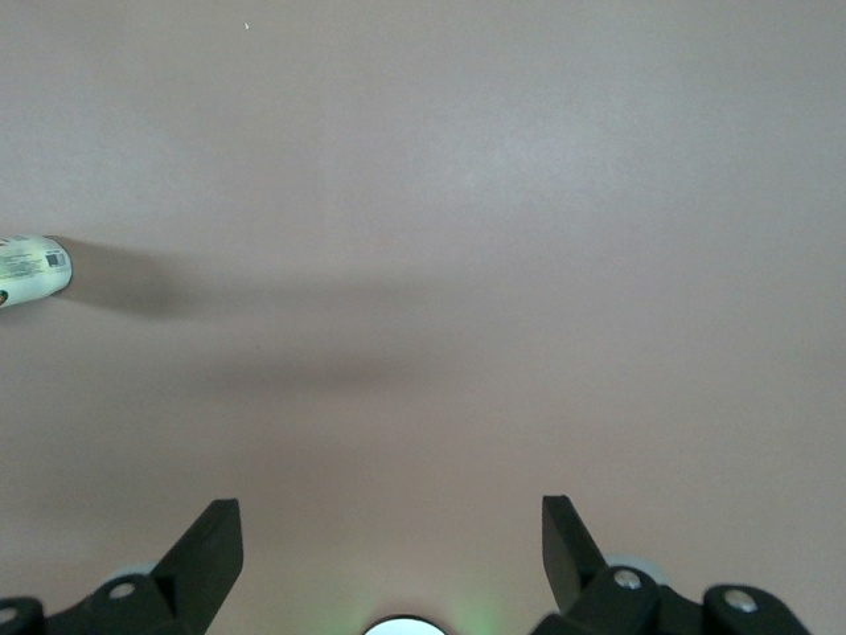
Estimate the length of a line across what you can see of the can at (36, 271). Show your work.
Real span ≈ 7.5 cm
Opposite edges: (36, 236), (36, 299)
Span in pixels = 299 - 236 = 63 px
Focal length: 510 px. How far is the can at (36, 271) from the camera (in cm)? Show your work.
Distance = focal length × real span / span in pixels = 510 × 7.5 / 63 = 60.7 cm
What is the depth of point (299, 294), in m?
0.62
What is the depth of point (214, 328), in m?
0.63
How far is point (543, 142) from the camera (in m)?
0.58
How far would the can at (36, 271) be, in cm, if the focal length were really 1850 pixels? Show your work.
Distance = focal length × real span / span in pixels = 1850 × 7.5 / 63 = 220.2 cm
